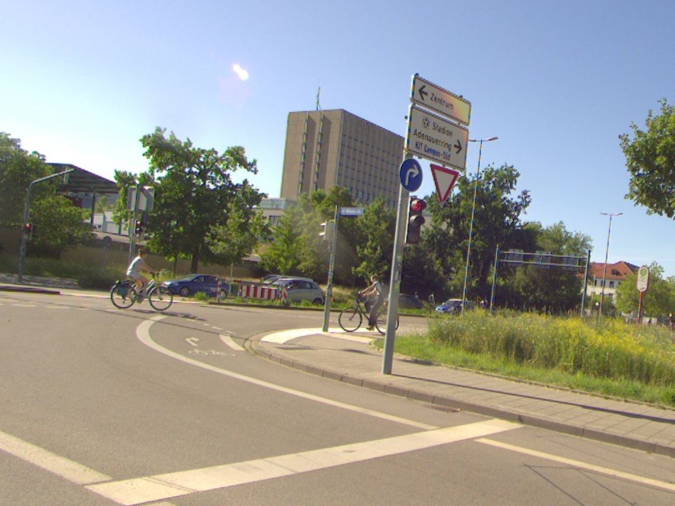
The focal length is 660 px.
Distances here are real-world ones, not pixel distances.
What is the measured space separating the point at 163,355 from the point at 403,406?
5.14 m

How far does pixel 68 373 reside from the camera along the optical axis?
9.65 metres

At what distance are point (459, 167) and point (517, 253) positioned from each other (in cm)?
6127

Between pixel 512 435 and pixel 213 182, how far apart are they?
2080 inches

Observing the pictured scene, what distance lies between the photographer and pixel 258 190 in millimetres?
56261

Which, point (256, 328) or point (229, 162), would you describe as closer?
point (256, 328)

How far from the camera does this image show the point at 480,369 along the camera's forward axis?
516 inches

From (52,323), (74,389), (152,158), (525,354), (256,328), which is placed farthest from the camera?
(152,158)

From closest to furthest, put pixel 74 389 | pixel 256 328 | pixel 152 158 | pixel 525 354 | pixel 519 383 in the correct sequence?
pixel 74 389
pixel 519 383
pixel 525 354
pixel 256 328
pixel 152 158

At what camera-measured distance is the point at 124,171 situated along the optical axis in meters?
56.4

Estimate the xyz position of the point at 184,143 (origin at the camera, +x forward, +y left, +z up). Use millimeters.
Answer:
(55509, 11465, 7998)

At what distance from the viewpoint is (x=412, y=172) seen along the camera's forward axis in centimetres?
1220

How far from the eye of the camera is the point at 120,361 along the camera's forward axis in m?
11.4

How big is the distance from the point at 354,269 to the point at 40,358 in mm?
60952

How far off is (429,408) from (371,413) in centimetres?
130

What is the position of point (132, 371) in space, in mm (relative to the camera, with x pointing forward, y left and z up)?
(10650, 3009, -1736)

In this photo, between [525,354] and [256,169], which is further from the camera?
[256,169]

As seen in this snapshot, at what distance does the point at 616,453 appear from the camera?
7.64 metres

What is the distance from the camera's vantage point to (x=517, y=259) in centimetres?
7156

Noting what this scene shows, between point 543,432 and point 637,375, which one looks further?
point 637,375

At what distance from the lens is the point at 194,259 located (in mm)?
60521

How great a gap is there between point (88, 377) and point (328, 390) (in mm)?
3306

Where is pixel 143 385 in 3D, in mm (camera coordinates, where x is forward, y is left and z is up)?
(9422, 2545, -1727)
